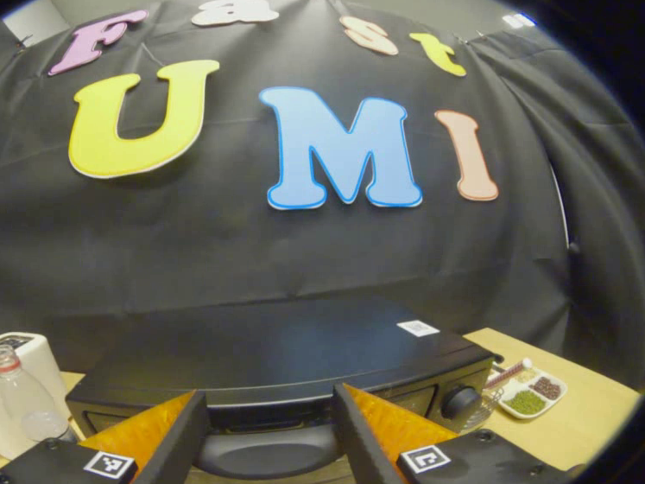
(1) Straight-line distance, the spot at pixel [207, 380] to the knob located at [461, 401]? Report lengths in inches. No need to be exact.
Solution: 8
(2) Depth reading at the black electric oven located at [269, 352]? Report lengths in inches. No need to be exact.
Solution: 8
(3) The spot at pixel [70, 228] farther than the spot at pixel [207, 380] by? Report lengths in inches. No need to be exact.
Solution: 8
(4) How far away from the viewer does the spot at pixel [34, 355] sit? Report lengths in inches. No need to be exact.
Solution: 8
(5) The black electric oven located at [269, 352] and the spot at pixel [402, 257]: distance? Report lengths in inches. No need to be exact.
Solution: 17
